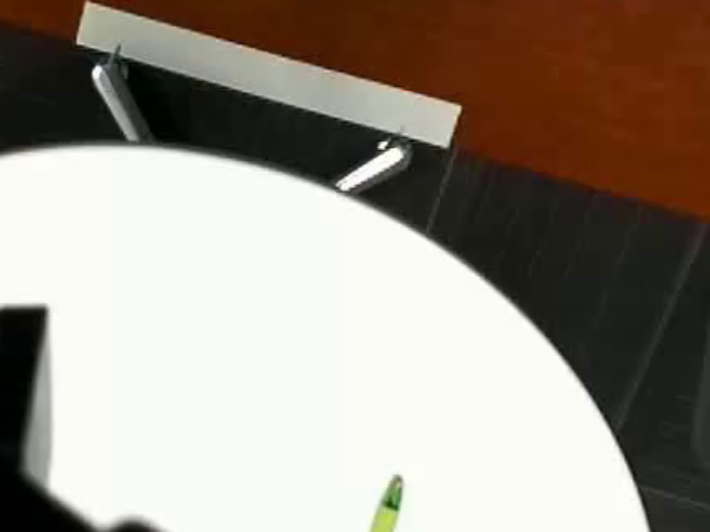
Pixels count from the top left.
depth of the spot at pixel (539, 206): 1469 millimetres
larger camera distance the spot at pixel (101, 214) or the spot at pixel (580, 325): the spot at pixel (580, 325)
distance from camera to the spot at pixel (9, 4): 1323 millimetres
